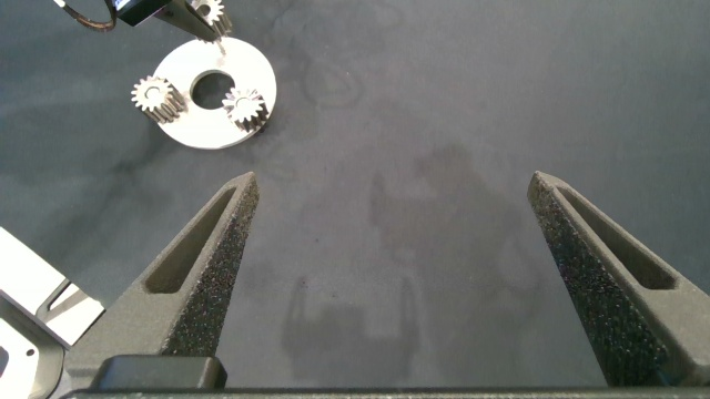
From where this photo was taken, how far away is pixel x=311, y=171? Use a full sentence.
Along the camera's viewing axis, pixel x=311, y=171 is 38.8 centimetres out.
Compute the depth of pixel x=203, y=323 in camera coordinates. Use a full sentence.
From where the picture was taken, pixel x=203, y=323 is about 8.1 centimetres away.
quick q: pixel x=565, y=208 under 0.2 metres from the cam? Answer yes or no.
Yes
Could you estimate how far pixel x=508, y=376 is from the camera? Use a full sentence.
In this image, the depth of pixel x=508, y=376 is roughly 34.6 centimetres.
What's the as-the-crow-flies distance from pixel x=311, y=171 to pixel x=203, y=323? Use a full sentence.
As the crow flies, pixel x=311, y=171 to pixel x=203, y=323 is 31.3 centimetres.
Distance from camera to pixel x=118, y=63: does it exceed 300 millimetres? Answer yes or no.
Yes
